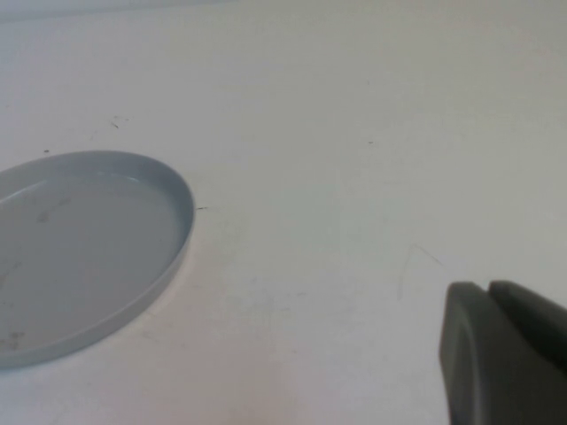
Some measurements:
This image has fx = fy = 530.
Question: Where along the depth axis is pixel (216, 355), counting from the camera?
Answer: Roughly 26.8 cm from the viewpoint.

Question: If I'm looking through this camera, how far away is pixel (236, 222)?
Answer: The camera is 34.6 cm from pixel (236, 222).

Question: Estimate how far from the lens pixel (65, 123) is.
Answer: Roughly 45.6 cm.

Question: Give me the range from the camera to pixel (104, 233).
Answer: About 34.2 cm.

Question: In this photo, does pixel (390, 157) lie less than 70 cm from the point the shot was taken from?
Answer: yep

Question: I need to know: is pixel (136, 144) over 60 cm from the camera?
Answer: nope

